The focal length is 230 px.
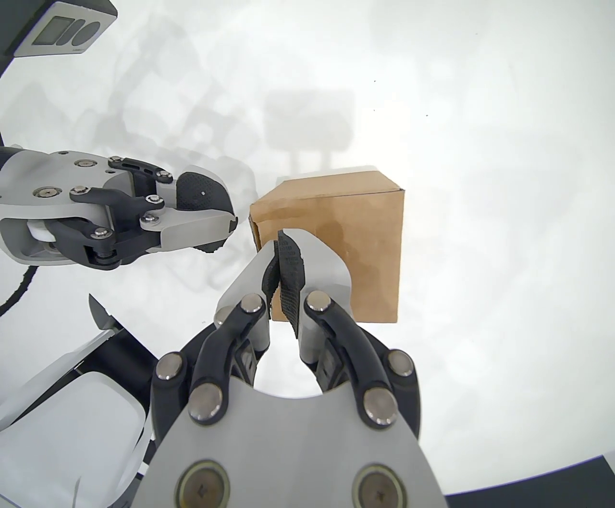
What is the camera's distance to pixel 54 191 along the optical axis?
112 mm

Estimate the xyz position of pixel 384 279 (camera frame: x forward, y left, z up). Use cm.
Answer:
(13.0, -5.0, -2.1)

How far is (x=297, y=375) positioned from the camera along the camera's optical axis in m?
0.30

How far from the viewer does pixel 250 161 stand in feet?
0.66

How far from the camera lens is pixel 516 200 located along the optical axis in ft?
0.56

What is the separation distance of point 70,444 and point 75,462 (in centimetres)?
2.5

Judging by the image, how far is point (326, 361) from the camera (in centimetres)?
8.0

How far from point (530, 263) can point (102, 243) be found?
30.8 cm

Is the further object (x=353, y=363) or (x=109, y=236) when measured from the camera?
(x=109, y=236)

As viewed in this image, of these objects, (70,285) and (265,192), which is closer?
(265,192)

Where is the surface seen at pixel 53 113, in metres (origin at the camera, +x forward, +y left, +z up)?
(0.216, 0.246, 0.132)

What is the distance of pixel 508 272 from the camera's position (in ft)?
0.63

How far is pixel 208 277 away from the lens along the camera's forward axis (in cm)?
26.3

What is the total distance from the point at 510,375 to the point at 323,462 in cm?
31.0

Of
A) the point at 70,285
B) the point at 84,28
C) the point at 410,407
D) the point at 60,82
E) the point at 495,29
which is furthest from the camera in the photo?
the point at 70,285

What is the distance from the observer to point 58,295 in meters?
0.84

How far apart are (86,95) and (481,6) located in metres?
0.33

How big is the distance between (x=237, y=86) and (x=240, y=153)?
0.166 feet

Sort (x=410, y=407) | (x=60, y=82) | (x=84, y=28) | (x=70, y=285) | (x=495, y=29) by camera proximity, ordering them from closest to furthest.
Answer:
(x=410, y=407) → (x=84, y=28) → (x=495, y=29) → (x=60, y=82) → (x=70, y=285)

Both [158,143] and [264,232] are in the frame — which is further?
[158,143]

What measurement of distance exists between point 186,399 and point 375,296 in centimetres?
10.6

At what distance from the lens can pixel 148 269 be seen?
275 millimetres

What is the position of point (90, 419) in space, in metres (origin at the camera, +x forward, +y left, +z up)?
(0.328, 0.316, -0.273)
